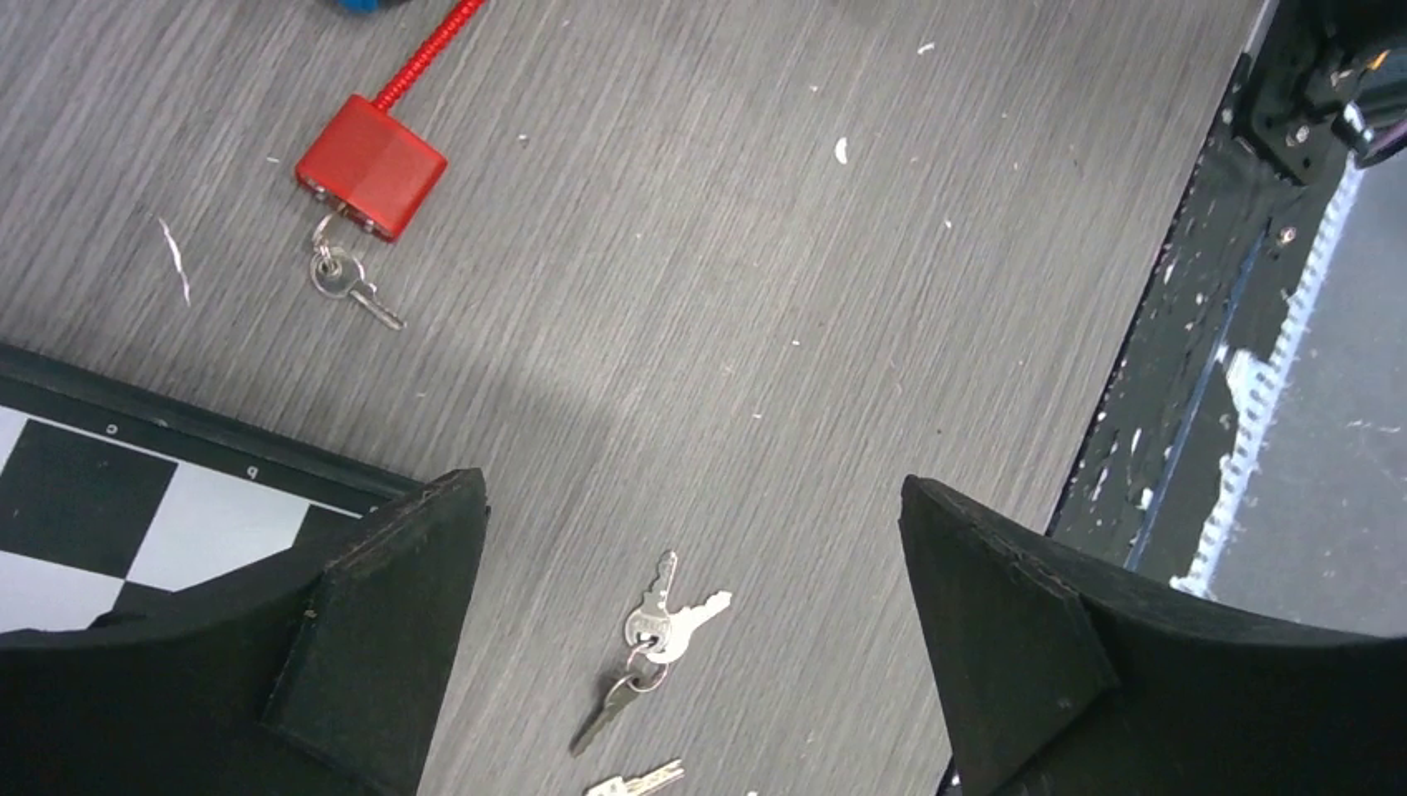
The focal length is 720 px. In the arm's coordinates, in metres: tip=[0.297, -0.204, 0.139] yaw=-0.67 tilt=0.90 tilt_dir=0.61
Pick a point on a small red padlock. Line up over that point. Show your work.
Small red padlock: at (374, 165)
Going straight down, the gripper lands at: (576, 440)
Error right in the image: about -0.066 m
Error up in the image: about 0.087 m
Image right, in the arm's axes = (cos(yaw), sin(yaw)) = (cos(-0.67), sin(-0.67)) = (0.784, -0.621)
Image up, in the arm's axes = (-sin(yaw), cos(yaw)) = (0.621, 0.784)
Move = error right * image right + error up * image up = -0.066 * (0.784, -0.621) + 0.087 * (0.621, 0.784) = (0.002, 0.109) m
Target = tip + move = (0.297, -0.204) + (0.002, 0.109) = (0.299, -0.095) m
Length of the move = sqrt(0.002^2 + 0.109^2) = 0.109 m
Already lined up (within 0.02 m)? 0.109 >= 0.02, so no
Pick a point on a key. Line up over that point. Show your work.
Key: at (352, 281)
Going straight down, the gripper lands at: (576, 440)
Error right in the image: about -0.073 m
Error up in the image: about 0.054 m
Image right, in the arm's axes = (cos(yaw), sin(yaw)) = (cos(-0.67), sin(-0.67)) = (0.784, -0.621)
Image up, in the arm's axes = (-sin(yaw), cos(yaw)) = (0.621, 0.784)
Move = error right * image right + error up * image up = -0.073 * (0.784, -0.621) + 0.054 * (0.621, 0.784) = (-0.024, 0.088) m
Target = tip + move = (0.297, -0.204) + (-0.024, 0.088) = (0.273, -0.116) m
Length of the move = sqrt((-0.024)^2 + 0.088^2) = 0.091 m
Already lined up (within 0.02 m)? 0.091 >= 0.02, so no
